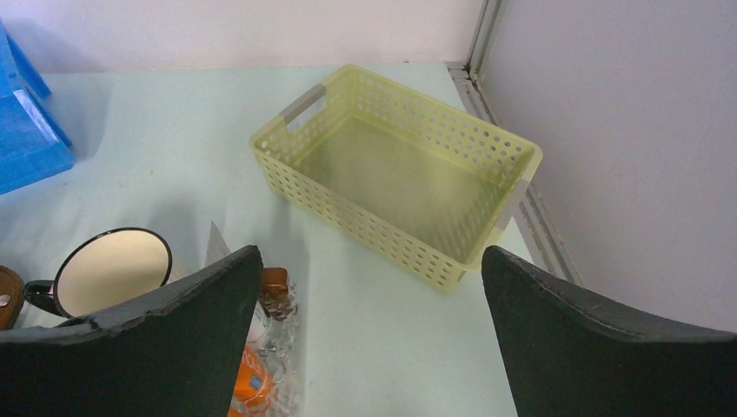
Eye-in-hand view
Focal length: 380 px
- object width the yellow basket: 29.3 centimetres
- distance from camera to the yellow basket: 39.1 centimetres
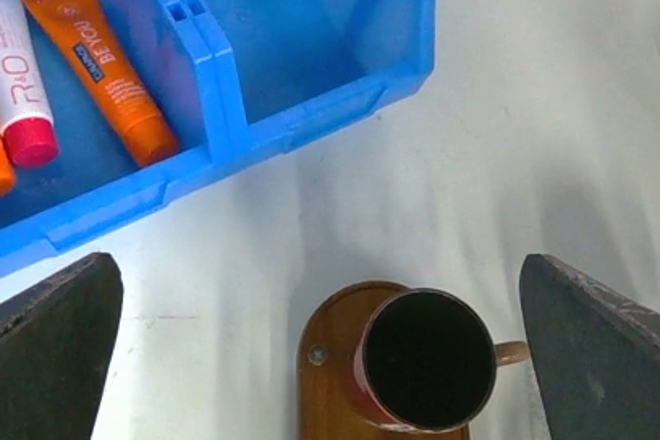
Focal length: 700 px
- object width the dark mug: 6.6 centimetres
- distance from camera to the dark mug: 35.9 centimetres
